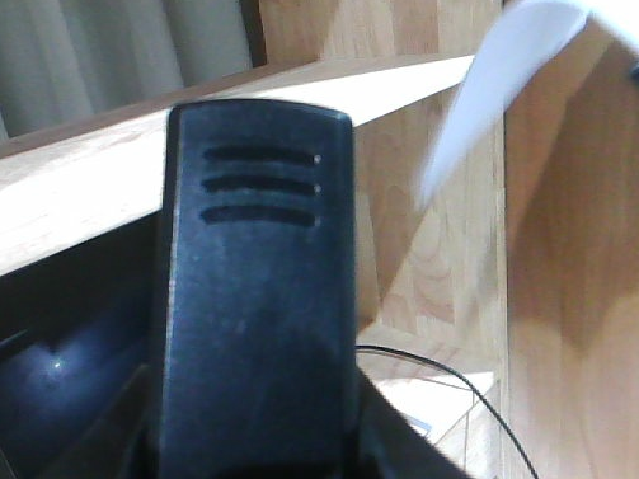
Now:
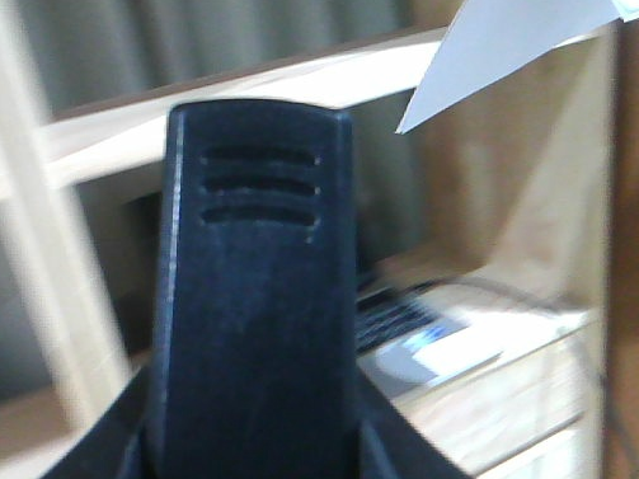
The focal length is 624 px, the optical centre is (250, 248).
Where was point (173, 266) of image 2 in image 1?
moved
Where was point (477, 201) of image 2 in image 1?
[357, 253]
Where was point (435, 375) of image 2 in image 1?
out of view
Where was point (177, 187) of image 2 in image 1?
moved
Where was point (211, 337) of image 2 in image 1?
moved
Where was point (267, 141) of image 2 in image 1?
moved
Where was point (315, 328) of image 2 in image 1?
moved
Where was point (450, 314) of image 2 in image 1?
hidden
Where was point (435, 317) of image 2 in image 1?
hidden
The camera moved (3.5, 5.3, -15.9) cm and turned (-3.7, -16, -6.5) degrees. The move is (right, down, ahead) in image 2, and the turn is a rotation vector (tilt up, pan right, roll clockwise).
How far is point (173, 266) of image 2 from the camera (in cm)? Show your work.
Match in image 1: it moved, so can't triangulate
Depth by eye ≈ 9.7 cm
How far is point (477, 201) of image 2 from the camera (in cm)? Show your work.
Match in image 1: (357, 253)
Lens distortion: small
With the camera's turn undone = (357, 253) rotated by (3.7, 16, 6.5) degrees = (552, 235)
Disparity in x = 552 - 477 = 75 px
Pixels from centre = 552 - 250 = 302 px
Depth = (focal length × move right - pixels from centre × move ahead) / disparity = (624 × 3.5 - 302 × (-15.9)) / 75 = (2184 - (-4801.8)) / 75 = 6985.8 / 75 = 93.1 cm
